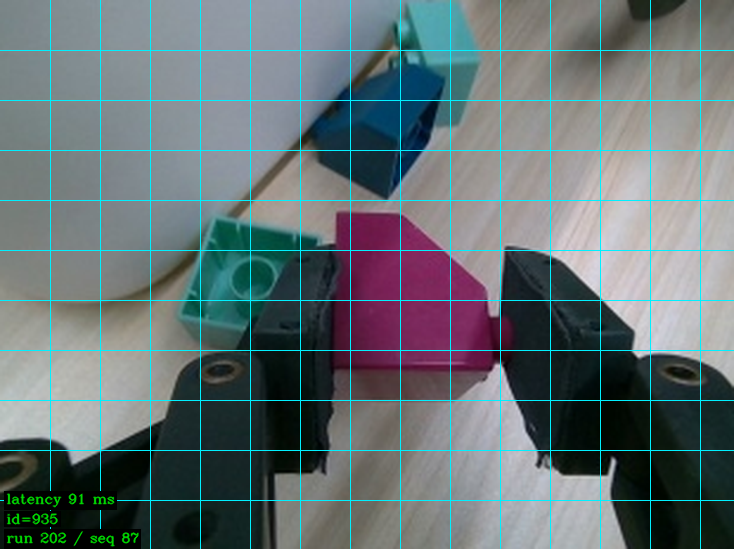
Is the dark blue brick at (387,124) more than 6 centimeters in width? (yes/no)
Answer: No
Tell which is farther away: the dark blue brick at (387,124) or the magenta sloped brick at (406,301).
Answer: The dark blue brick
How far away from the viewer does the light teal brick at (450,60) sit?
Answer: 16.7 centimeters
